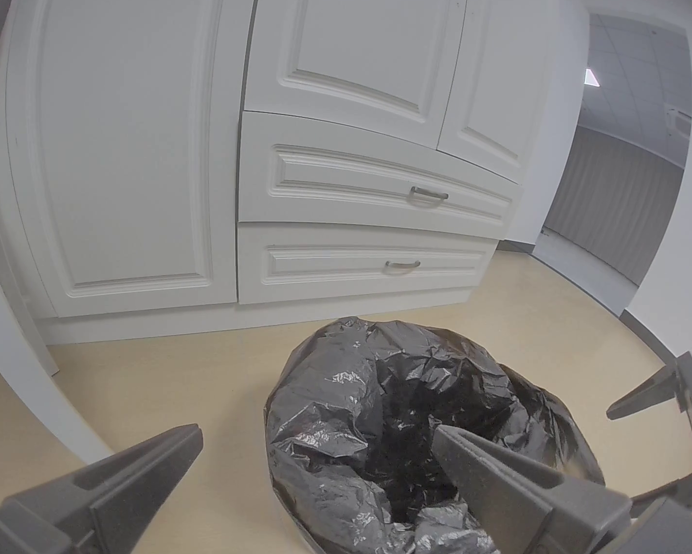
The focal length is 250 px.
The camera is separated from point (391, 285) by 66.7 cm.
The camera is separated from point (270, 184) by 40.3 cm.
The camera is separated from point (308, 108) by 37.3 cm.
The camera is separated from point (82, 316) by 34.1 cm.
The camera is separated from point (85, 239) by 29.3 cm.
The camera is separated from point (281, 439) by 13.3 cm.
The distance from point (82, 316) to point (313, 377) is 53.2 cm.
